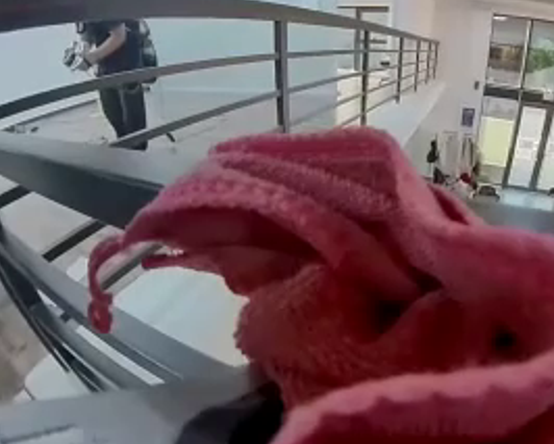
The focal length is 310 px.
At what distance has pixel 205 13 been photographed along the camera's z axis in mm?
909

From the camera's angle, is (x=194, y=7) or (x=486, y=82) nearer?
(x=194, y=7)

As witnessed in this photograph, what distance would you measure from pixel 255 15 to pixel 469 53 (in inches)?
244.44

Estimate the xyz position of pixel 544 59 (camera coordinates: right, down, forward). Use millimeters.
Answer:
(5324, -3427, 4291)

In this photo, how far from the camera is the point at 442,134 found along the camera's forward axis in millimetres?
6016

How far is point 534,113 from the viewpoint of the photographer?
16.164 ft

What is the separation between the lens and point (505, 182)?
5.976 metres

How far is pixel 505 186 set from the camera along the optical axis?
601.3 cm

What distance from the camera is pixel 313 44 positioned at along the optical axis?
4055mm

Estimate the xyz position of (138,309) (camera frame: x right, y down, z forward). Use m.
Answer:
(-0.450, 0.277, 1.036)

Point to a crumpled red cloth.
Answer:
(403, 336)

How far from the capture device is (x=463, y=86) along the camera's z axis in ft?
17.687

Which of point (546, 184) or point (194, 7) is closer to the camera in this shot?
point (194, 7)

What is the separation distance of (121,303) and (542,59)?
7.621 metres

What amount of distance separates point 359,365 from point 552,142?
7.929m

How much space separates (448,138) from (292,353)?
7.084m

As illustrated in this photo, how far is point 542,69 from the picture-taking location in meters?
4.417
